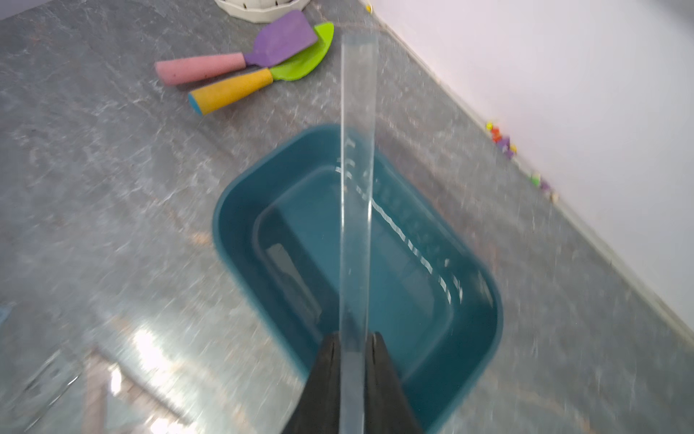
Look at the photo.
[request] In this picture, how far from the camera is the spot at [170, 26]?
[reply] 34.9 cm
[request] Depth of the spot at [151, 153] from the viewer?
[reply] 29.3 cm
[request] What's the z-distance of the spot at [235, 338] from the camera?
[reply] 24.2 cm
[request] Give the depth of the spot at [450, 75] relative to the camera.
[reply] 33.9 cm
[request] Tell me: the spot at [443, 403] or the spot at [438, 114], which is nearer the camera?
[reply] the spot at [443, 403]
